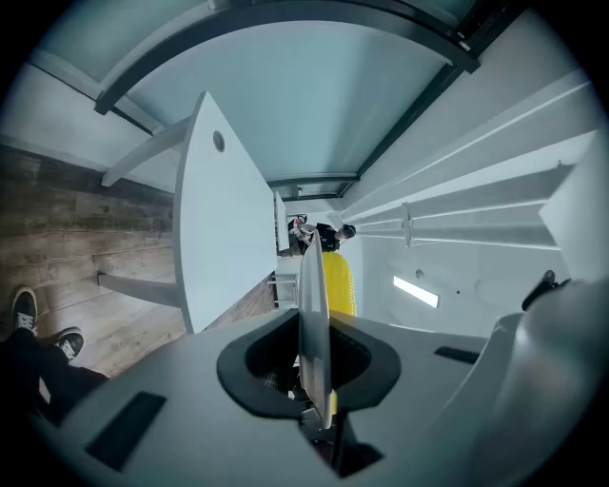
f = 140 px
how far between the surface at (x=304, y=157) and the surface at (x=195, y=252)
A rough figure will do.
1191 millimeters

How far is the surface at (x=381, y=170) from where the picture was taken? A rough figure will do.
1065 millimeters

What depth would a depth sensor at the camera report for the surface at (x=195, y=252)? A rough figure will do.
253 millimeters

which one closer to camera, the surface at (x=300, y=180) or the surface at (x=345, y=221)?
the surface at (x=300, y=180)

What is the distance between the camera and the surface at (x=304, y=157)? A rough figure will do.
1144 millimeters

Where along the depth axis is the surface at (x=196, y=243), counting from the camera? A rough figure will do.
257 millimeters

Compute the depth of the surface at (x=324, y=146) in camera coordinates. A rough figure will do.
996 millimeters

